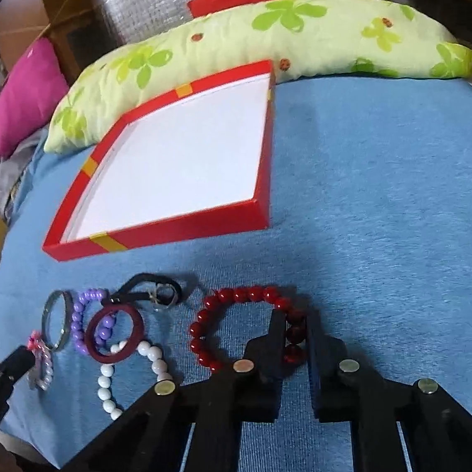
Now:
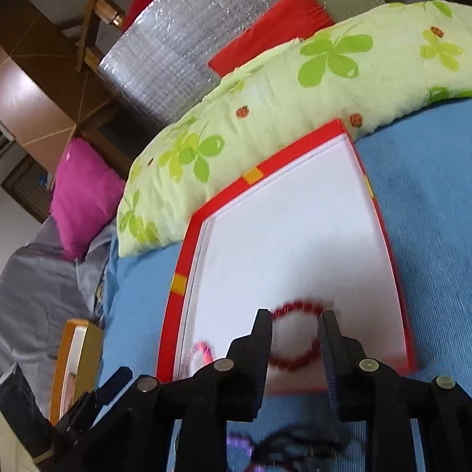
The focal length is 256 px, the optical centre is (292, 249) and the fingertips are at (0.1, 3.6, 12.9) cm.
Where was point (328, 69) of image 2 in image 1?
[279, 21]
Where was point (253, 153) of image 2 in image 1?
[191, 71]
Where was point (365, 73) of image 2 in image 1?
[307, 31]
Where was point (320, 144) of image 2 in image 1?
[247, 77]
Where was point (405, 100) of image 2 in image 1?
[331, 60]
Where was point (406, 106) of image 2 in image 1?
[331, 65]
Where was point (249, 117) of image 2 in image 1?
[200, 42]
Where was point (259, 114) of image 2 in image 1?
[209, 41]
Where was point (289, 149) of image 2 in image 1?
[221, 75]
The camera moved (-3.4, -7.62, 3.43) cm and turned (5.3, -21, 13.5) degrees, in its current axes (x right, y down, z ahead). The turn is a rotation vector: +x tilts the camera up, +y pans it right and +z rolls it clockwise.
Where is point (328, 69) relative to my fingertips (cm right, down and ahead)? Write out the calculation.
Match in image 1: (279, 21)
Lens distortion: too large to triangulate
Depth by eye ≈ 23.3 cm
Right of the camera ≈ 4.0 cm
Down from the camera ≈ -20.3 cm
From the fingertips = (right, down, depth) - fingertips = (4.0, -20.3, 23.3) - (0.1, 3.6, 12.9) = (3.9, -23.9, 10.4) cm
If I closed now, would that point be between the fingertips? no
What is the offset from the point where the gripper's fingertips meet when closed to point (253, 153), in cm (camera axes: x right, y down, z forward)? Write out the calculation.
Match in image 1: (191, 71)
Lens distortion: too large to triangulate
Depth by eye ≈ 31.2 cm
Right of the camera ≈ -5.1 cm
Down from the camera ≈ -12.5 cm
From the fingertips = (right, down, depth) - fingertips = (-5.1, -12.5, 31.2) - (0.1, 3.6, 12.9) = (-5.2, -16.1, 18.3) cm
If I closed now, would that point be between the fingertips? no
